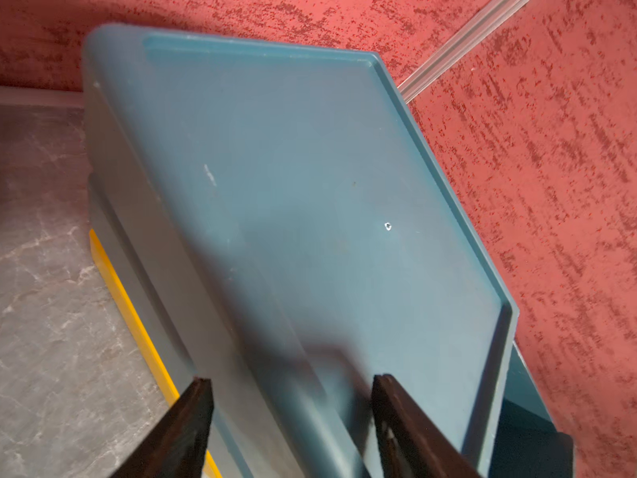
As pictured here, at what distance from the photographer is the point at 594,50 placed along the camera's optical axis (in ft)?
1.542

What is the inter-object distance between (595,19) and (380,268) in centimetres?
61.9

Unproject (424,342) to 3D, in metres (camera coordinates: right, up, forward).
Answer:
(0.049, -0.046, 0.132)

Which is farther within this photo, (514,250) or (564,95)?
(514,250)

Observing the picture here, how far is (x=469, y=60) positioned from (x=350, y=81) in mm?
554

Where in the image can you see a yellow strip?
[129, 306]

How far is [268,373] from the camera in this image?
0.246ft

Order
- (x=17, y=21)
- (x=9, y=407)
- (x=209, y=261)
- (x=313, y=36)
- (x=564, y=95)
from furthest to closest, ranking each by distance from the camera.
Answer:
(x=564, y=95) > (x=313, y=36) > (x=17, y=21) > (x=9, y=407) > (x=209, y=261)

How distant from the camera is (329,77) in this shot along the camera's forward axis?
0.154m

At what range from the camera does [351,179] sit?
0.451ft

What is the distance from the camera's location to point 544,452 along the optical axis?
211 mm

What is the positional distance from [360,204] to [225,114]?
0.236 ft

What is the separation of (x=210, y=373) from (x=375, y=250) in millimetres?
86

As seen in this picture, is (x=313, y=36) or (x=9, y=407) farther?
(x=313, y=36)

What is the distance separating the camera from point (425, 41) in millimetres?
526

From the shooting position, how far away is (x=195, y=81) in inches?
3.71

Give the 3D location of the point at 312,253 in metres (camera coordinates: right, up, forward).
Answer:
(-0.003, -0.005, 0.105)

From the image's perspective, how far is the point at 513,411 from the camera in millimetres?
234
